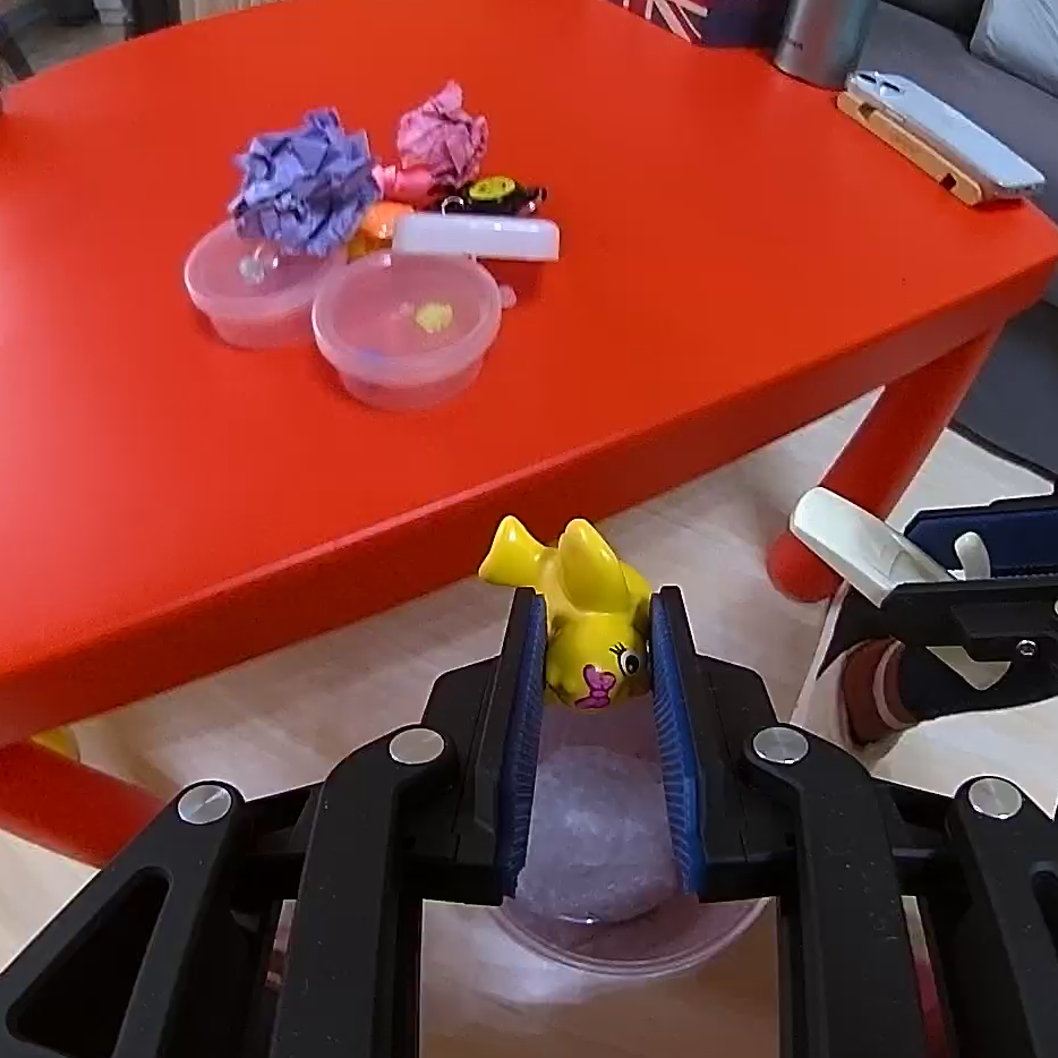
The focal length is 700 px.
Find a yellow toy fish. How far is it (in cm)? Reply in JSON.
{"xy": [583, 621], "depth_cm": 11.6}
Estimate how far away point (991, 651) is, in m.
0.134
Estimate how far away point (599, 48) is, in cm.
43.4
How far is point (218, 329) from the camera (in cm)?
21.7
